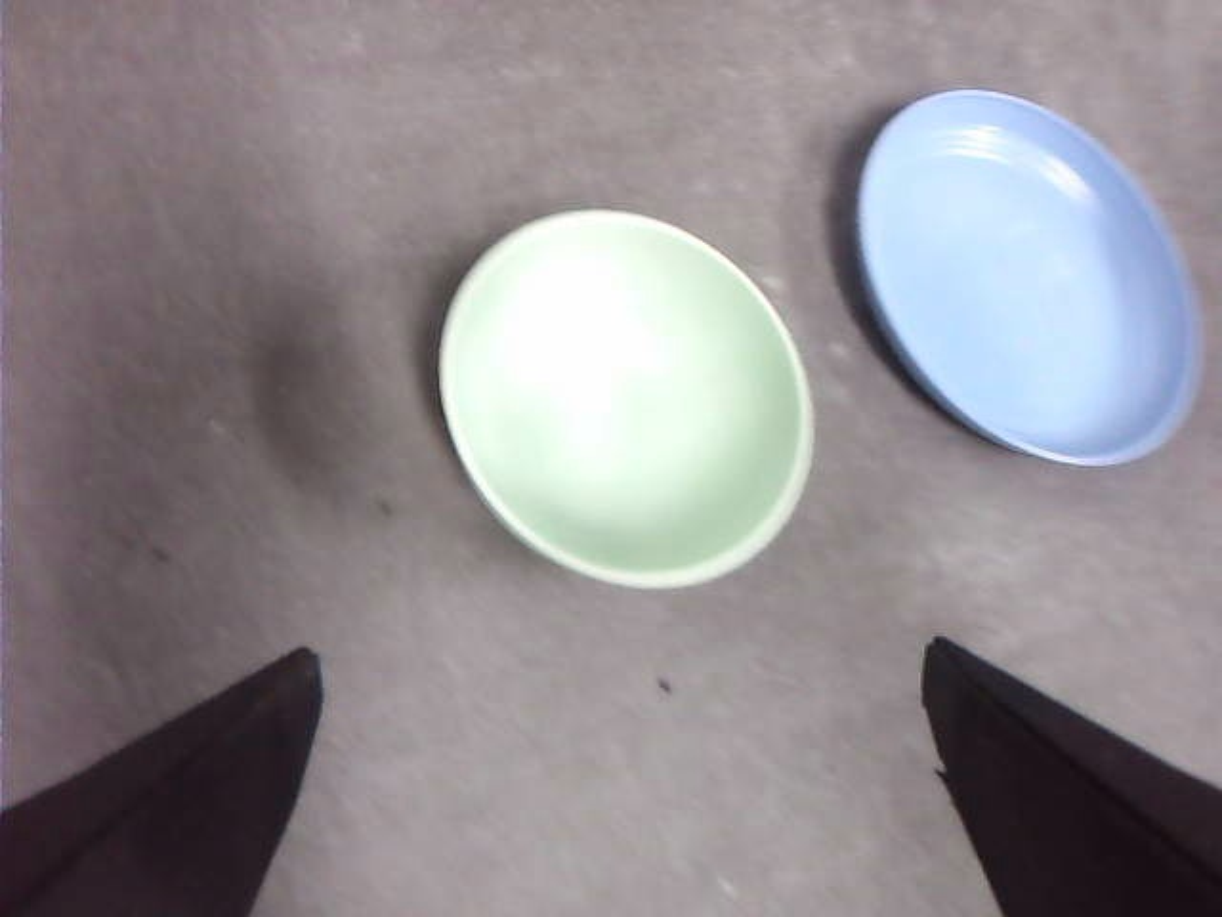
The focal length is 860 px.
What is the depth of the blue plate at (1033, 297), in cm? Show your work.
Real size ~ 20.3 cm
Edge pixels: (901, 114), (1152, 448)
Apparent size = sqrt((1152 - 901)**2 + (448 - 114)**2) = 418 px
Depth = focal length * real size / apparent size = 860 * 20.3 / 418 = 41.8 cm
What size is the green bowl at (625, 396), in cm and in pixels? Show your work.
Real size ~ 14.0 cm
Edge pixels: (513, 231), (737, 567)
Apparent size = sqrt((737 - 513)**2 + (567 - 231)**2) = 404 px
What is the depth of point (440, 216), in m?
0.359
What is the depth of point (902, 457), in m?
0.402
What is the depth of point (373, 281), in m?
0.341
